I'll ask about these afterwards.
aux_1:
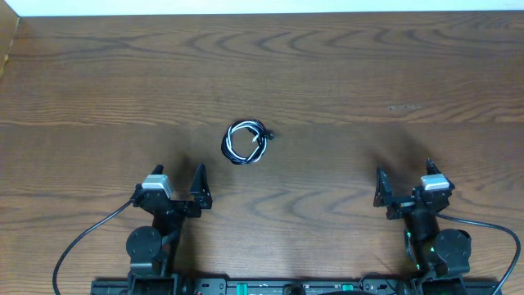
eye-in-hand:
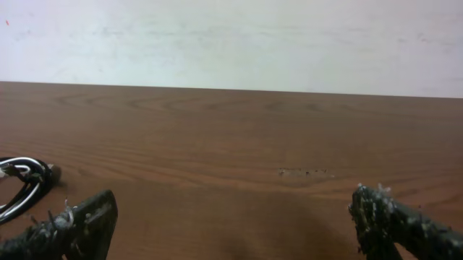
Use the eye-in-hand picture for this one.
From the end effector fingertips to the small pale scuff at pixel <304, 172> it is 275 mm.
